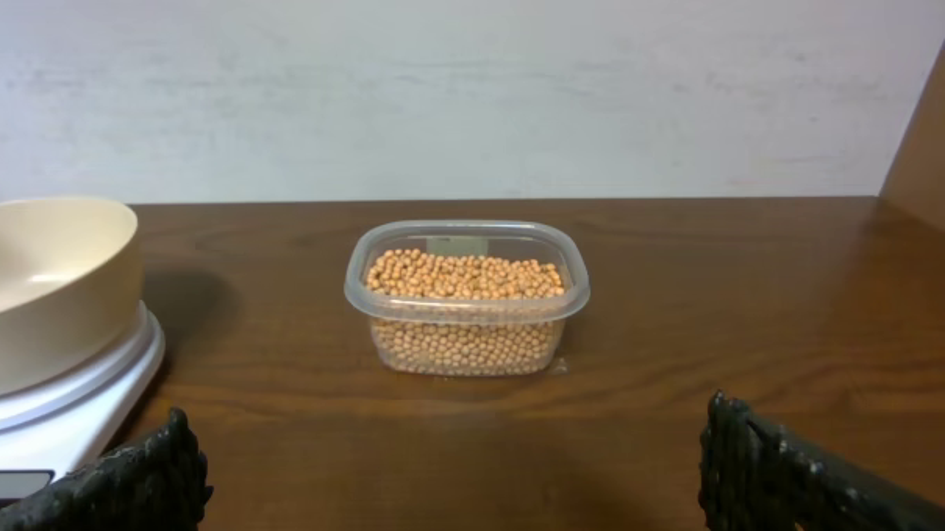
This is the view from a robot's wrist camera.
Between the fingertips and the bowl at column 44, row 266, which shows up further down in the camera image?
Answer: The fingertips
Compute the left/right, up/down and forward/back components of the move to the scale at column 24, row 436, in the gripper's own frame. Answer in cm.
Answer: 23.3 cm left, then 12.5 cm down, then 14.4 cm forward
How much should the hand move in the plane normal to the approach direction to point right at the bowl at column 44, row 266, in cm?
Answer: 29.1 cm left, then 7.3 cm down
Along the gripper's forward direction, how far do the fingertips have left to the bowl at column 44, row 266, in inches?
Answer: 10.4 in
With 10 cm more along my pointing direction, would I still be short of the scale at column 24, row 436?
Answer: Yep
